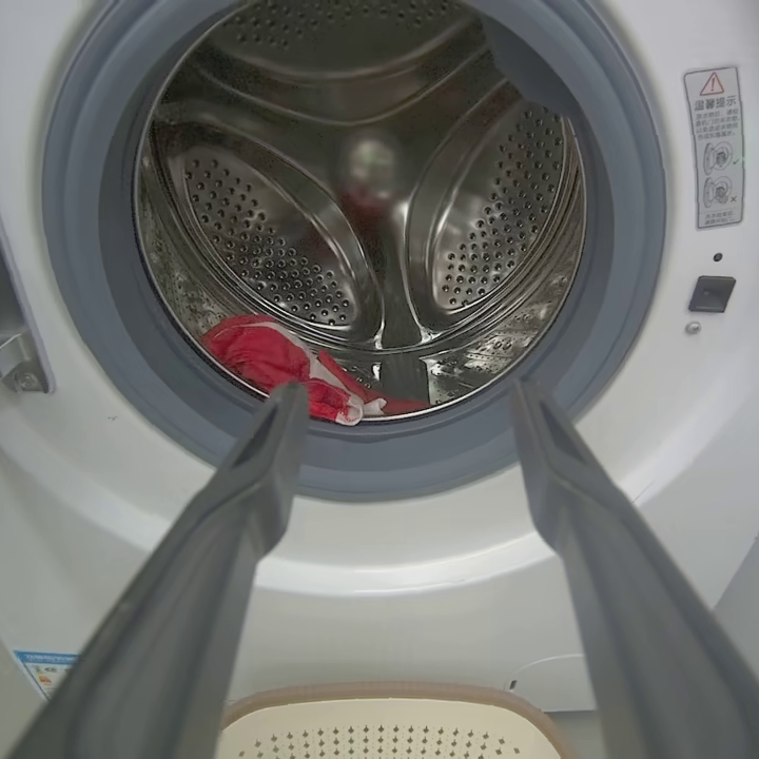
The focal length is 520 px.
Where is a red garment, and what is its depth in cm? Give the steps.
Position in the image: (251, 344)
Opposite edges: (216, 326), (377, 415)
Size in the image = sqrt((377 - 216)**2 + (415 - 326)**2) = 184 px
True size ~ 17.2 cm
Depth = focal length * true size / size in the image = 520 * 17.2 / 184 = 48.6 cm
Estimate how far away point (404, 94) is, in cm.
58.3
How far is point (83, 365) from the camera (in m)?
0.316
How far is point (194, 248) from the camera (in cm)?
67.8
